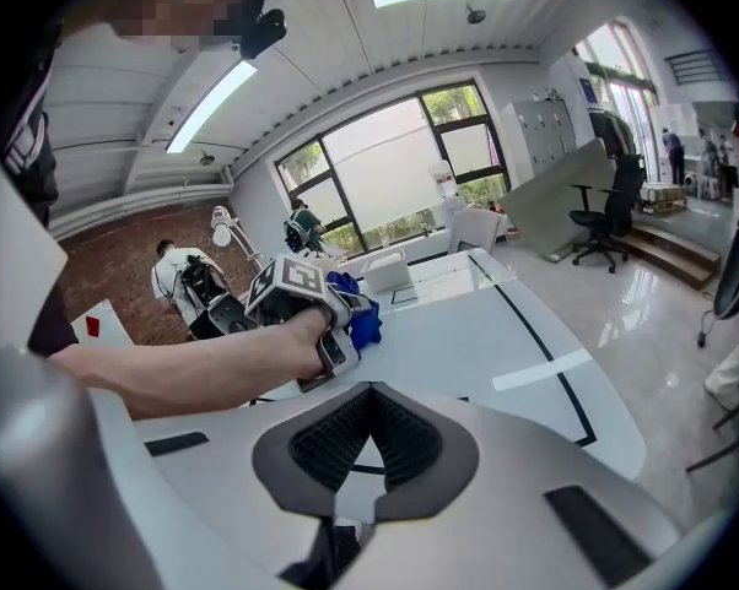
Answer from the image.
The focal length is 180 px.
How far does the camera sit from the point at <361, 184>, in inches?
Roughly 107.7 inches.
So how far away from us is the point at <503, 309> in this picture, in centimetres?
Roughly 26.0 centimetres.
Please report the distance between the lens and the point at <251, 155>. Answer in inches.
Roughly 93.4 inches.
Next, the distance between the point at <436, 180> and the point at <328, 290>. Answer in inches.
Roughly 96.8 inches.
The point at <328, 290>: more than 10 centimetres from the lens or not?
Yes.
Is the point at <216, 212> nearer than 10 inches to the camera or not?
No.
